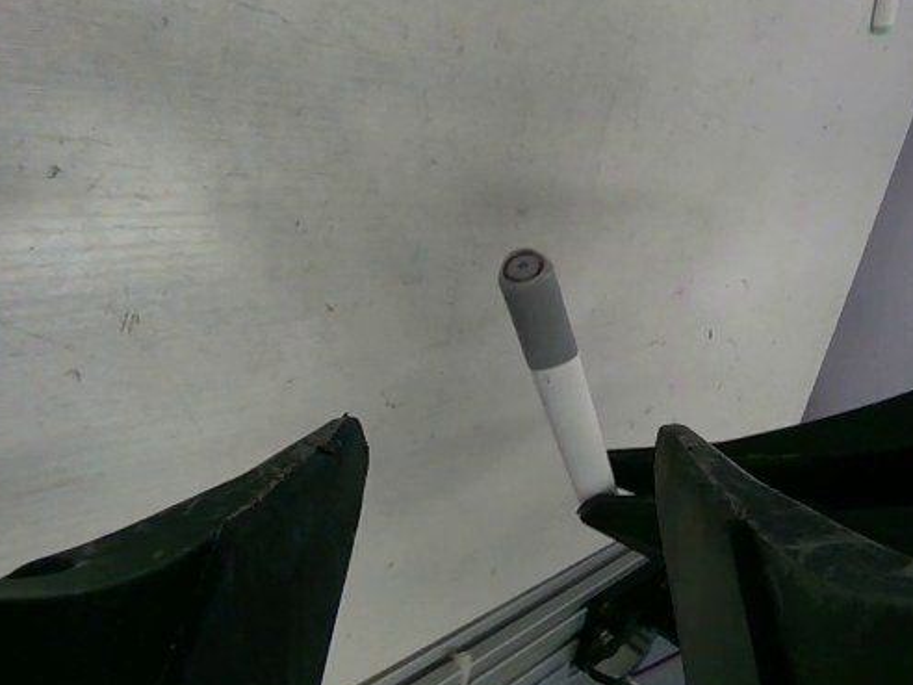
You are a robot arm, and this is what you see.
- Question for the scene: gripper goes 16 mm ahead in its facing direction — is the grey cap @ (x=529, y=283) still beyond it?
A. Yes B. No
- A
